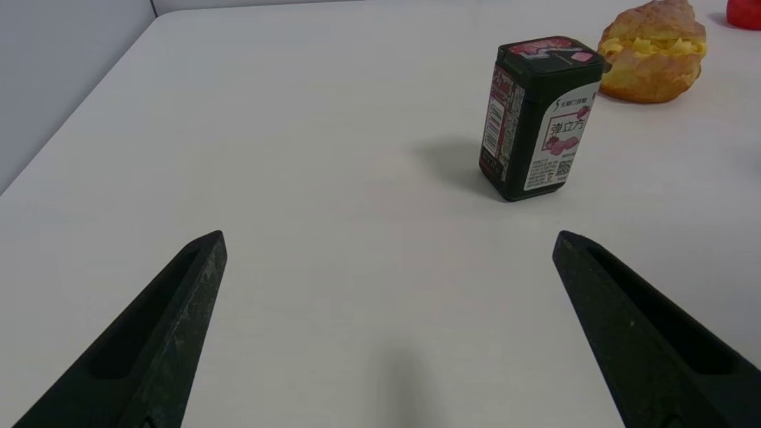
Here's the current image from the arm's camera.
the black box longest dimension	8.9 cm
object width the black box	5.4 cm
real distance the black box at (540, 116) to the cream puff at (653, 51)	17.0 cm
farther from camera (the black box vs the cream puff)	The cream puff
